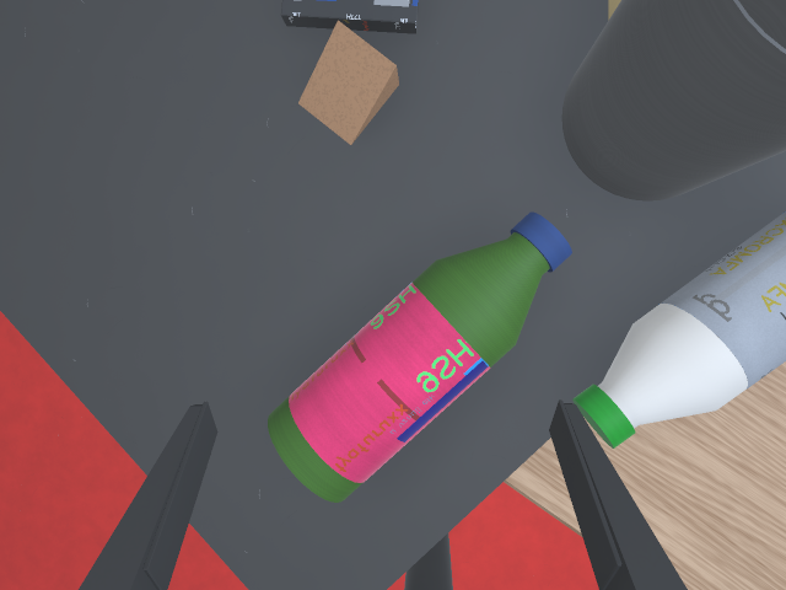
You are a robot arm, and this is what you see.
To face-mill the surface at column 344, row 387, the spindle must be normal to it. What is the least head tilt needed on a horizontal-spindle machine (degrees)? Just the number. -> 63
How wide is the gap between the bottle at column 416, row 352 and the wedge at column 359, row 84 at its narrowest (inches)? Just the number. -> 3.5
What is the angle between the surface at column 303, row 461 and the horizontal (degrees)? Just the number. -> 2
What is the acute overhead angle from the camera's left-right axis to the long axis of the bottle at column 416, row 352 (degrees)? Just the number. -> 43
